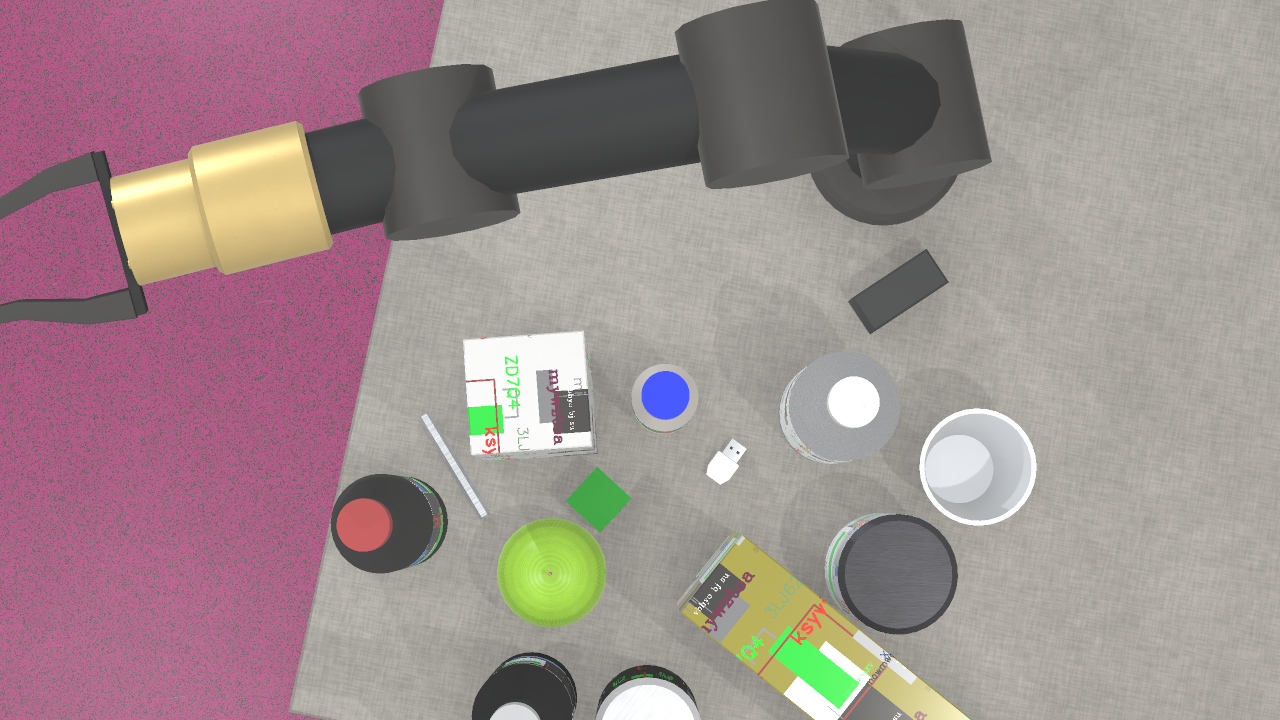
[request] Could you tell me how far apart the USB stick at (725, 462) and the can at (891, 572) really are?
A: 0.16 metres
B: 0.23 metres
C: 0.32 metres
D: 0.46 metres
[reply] A
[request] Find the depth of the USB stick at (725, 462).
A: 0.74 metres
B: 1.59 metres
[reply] B
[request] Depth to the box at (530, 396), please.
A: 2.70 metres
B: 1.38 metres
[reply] B
